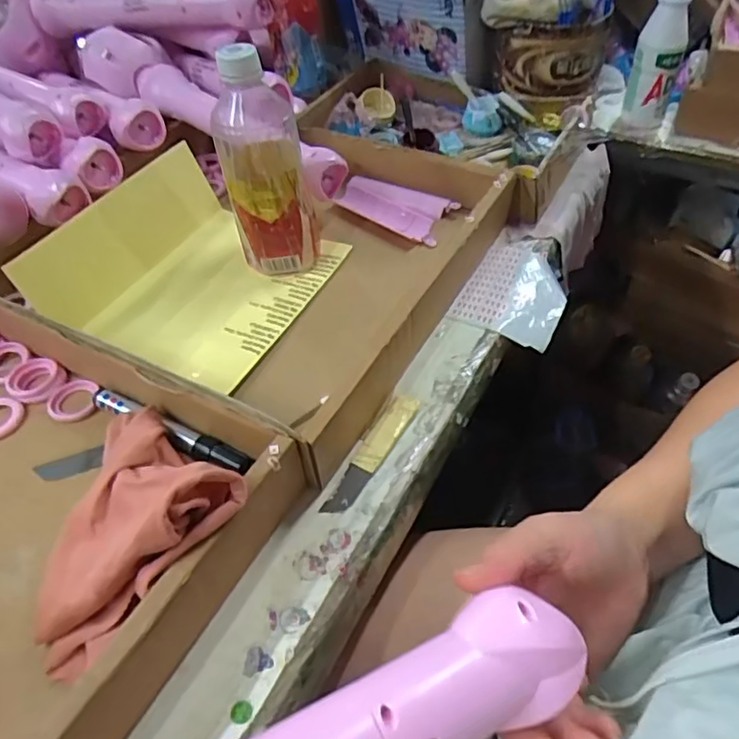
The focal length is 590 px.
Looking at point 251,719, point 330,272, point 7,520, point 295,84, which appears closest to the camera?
point 251,719

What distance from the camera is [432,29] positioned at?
65.7cm

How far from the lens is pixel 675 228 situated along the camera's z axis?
85.3 centimetres

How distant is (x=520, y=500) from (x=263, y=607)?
825mm

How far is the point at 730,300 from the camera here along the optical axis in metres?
0.851

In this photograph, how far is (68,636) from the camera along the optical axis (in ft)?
1.098

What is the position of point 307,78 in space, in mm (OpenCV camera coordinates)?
(-72, -342, 683)

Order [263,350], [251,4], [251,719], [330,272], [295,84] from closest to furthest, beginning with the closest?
[251,719] < [263,350] < [330,272] < [251,4] < [295,84]

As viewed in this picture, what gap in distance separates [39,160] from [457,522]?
0.867m

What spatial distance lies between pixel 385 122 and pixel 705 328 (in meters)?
0.589

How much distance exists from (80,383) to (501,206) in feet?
1.259

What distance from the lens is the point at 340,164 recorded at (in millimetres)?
553

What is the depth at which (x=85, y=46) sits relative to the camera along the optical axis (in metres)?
0.642

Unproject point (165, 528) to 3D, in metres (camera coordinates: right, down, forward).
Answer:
(-0.099, 0.077, 0.298)

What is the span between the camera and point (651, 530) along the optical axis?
30.4cm

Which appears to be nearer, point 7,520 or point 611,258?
point 7,520

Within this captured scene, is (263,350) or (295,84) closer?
(263,350)

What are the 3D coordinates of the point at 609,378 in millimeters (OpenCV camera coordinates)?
(415, 16, 995)

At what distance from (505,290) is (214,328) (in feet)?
0.826

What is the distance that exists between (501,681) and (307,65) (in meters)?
0.665

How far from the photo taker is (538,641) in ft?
0.724

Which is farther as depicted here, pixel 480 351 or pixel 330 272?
pixel 330 272

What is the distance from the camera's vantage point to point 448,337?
1.593ft
